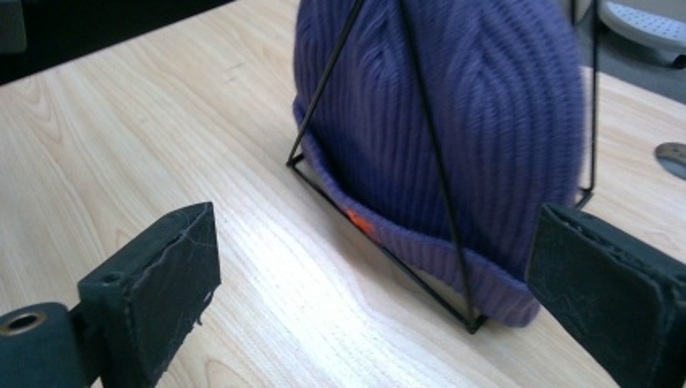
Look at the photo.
Input: Can you estimate how far the surface at (175, 275) is from the beanie at (476, 104)?
Output: 12.1 centimetres
Input: How far back from the lens is the orange tag at (359, 220)?
Output: 22.4 centimetres
Input: Need the closer of the beanie at (476, 104) and the surface at (285, 236) to the camera.
Output: The beanie at (476, 104)
Input: Estimate the distance from the camera to the surface at (175, 275).
Output: 7.1 centimetres
